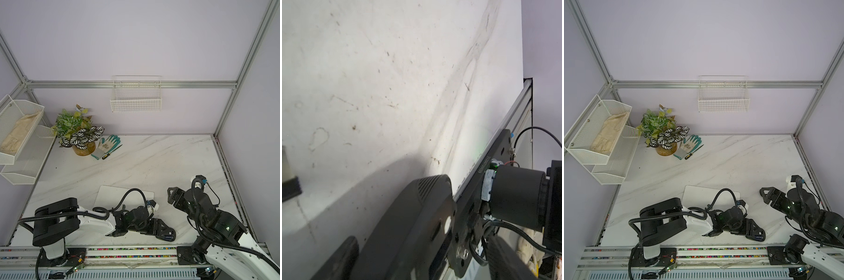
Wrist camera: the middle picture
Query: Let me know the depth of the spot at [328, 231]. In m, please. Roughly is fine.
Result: 0.10 m.
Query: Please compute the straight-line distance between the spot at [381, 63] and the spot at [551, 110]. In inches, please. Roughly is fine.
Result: 19 in.
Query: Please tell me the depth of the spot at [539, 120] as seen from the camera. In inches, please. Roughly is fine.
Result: 19 in.
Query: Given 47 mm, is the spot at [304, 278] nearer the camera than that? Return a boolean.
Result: False
